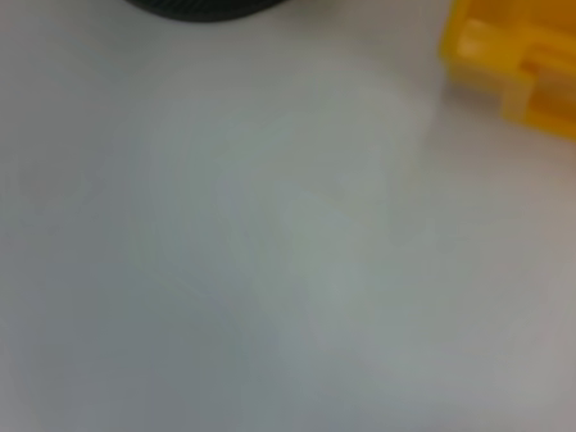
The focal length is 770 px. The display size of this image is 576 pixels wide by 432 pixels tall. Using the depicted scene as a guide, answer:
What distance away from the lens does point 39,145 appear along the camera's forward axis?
0.21 metres

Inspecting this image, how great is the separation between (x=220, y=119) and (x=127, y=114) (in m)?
0.02

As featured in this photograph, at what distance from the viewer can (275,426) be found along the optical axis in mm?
195

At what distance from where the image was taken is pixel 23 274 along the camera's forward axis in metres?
0.21

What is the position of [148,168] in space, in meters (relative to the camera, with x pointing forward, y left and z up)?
(0.203, 0.036, 0.012)

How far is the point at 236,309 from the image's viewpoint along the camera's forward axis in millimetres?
198

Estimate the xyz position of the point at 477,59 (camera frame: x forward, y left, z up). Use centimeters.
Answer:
(13.6, -3.3, 2.7)

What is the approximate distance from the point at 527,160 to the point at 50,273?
0.411ft

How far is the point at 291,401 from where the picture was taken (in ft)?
0.64

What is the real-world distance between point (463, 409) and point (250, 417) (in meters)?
0.05

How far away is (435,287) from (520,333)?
0.91 inches

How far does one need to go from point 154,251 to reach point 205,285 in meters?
0.02

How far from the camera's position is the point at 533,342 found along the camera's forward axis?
0.619 ft

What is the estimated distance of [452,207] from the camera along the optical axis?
19.3 centimetres

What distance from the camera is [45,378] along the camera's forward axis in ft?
0.67

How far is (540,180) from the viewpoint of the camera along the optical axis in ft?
0.63

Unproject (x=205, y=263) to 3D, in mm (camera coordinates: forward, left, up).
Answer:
(200, 21, -12)

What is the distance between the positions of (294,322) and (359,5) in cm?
8.2
